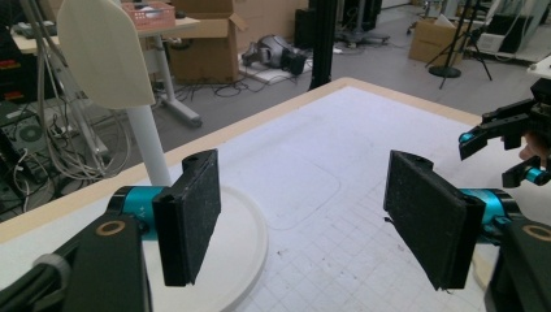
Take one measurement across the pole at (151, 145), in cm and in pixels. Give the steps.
Actual size ≈ 1.9 cm
Endpoints: (139, 150), (160, 143)
Size in the image = √((160 - 139)² + (150 - 143)²) = 22 px
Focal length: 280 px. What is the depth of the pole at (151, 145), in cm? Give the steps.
Depth = focal length · actual size / size in the image = 280 · 1.9 / 22 = 24.2 cm
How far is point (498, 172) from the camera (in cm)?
44.9
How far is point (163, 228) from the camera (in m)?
0.067
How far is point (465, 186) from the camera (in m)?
0.420
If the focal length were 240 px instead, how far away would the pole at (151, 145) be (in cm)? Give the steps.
Depth = focal length · actual size / size in the image = 240 · 1.9 / 22 = 20.7 cm
